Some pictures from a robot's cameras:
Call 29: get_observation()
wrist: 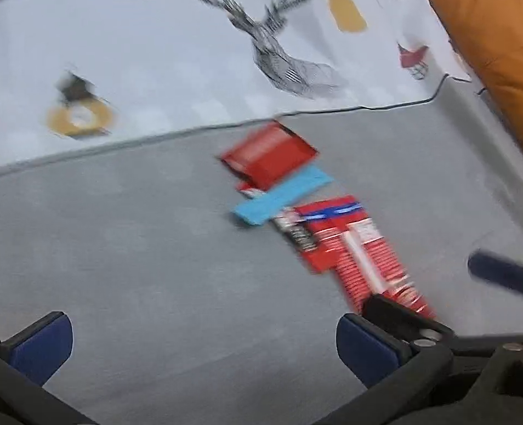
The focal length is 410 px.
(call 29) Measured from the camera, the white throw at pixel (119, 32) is 38 cm away.
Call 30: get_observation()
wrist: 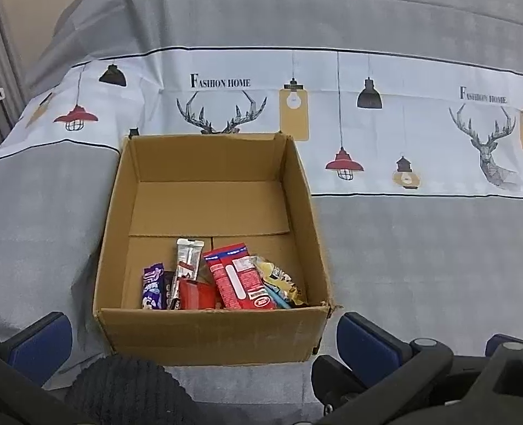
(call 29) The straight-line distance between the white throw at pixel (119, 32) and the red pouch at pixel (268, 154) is 20 cm.
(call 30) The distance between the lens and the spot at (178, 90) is 81 cm.
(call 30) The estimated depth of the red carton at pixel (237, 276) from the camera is 56 cm.
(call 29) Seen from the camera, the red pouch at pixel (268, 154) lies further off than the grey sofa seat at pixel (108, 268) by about 10 cm.
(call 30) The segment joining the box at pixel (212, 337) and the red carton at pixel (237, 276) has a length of 10 cm.
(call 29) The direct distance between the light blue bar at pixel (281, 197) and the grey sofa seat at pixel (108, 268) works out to 15 cm.
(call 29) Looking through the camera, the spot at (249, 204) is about 32 cm away.
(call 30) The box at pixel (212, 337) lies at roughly 49 cm from the camera.
